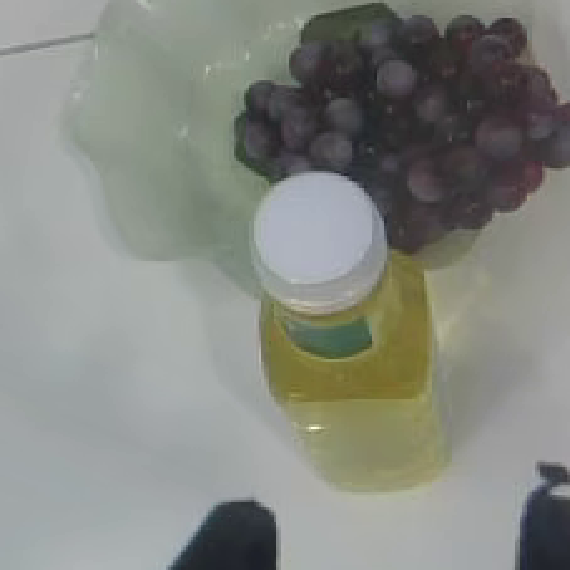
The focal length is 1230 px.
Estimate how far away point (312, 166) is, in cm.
54.6
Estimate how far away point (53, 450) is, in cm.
56.6
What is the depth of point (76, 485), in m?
0.56
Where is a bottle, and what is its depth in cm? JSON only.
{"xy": [347, 320], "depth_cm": 39.0}
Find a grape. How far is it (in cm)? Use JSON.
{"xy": [498, 136], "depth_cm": 49.3}
